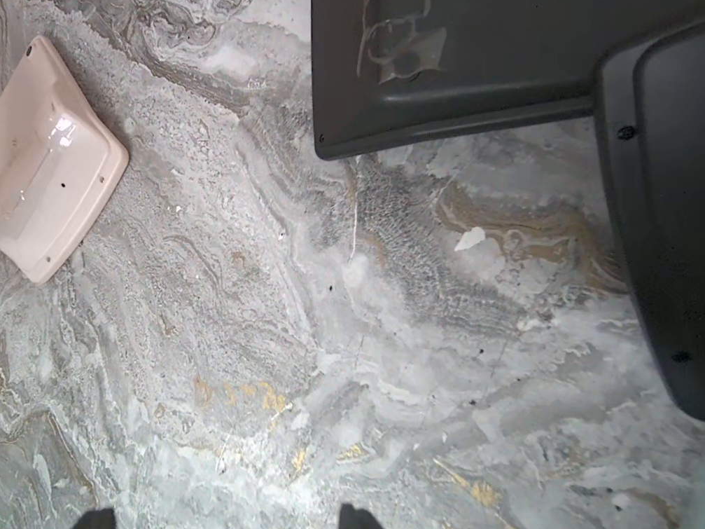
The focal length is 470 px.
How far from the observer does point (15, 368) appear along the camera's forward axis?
1.009 ft

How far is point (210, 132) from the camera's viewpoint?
26.5 cm

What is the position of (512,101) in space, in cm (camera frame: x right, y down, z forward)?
(5.4, -5.4, 18.8)

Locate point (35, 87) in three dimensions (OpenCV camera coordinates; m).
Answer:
(-0.229, -0.122, 0.296)

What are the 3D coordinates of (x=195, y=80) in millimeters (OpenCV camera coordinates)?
(-96, -105, 272)

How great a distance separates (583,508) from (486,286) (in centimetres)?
8.3

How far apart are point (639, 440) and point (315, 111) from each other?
177 mm

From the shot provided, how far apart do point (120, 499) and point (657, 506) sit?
26.3 cm

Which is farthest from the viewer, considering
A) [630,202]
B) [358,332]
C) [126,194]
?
[126,194]

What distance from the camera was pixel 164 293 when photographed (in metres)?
0.269

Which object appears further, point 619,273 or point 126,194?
point 126,194

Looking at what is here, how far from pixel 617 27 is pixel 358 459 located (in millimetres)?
181

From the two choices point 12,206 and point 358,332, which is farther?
point 12,206

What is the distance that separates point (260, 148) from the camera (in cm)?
25.5

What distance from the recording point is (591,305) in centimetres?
20.6

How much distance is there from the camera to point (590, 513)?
0.202m

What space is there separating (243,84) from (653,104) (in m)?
0.182

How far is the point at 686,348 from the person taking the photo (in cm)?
17.8

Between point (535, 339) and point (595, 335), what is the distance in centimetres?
1.9

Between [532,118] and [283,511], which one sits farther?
[283,511]

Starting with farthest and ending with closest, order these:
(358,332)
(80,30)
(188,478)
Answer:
(80,30) → (188,478) → (358,332)

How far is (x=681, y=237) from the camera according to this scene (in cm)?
17.2

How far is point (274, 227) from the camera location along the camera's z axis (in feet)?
0.816
